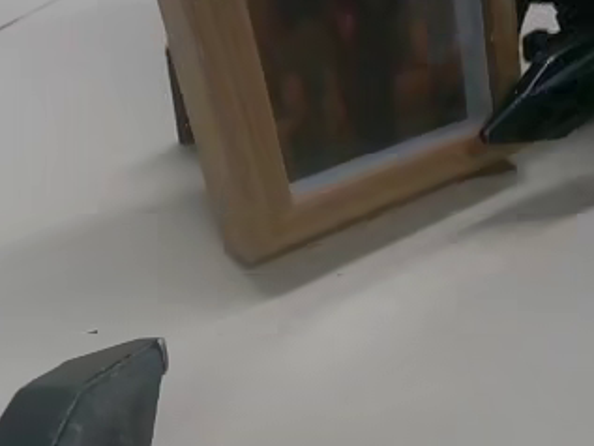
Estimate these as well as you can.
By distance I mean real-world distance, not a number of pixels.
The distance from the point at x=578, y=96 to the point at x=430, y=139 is 5 cm.
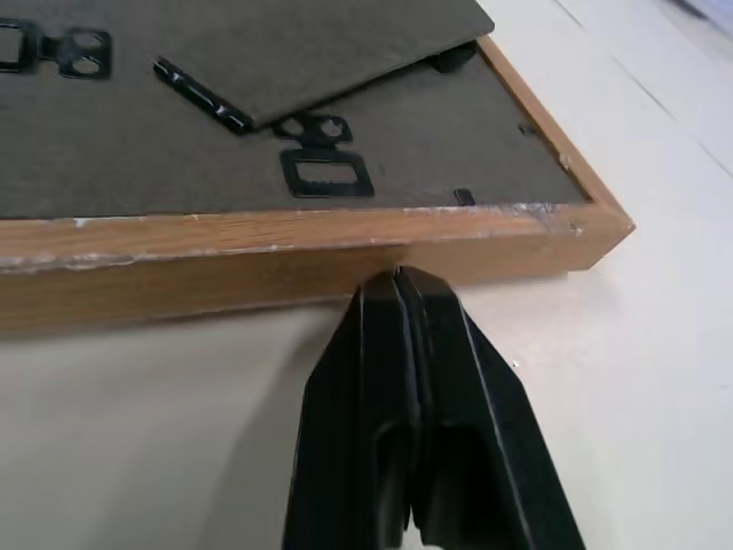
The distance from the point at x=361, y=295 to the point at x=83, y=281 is 5 cm.
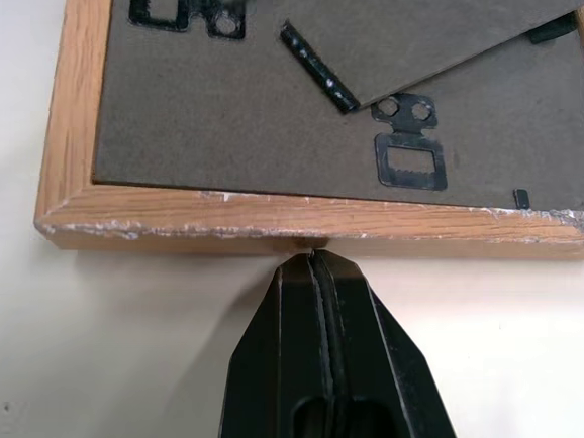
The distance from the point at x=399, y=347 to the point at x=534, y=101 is 10 cm.
